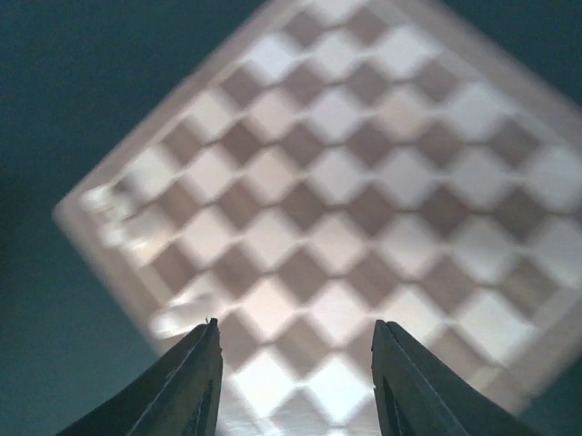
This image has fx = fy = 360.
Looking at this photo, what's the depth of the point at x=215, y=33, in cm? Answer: 28.3 centimeters.
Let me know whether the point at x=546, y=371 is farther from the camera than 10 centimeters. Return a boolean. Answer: True
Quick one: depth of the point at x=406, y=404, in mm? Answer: 70 millimeters.
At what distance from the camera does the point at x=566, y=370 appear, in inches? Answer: 7.5 inches.
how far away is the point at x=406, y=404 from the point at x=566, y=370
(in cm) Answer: 18.0 centimeters.
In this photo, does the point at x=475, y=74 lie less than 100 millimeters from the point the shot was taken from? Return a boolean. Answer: False
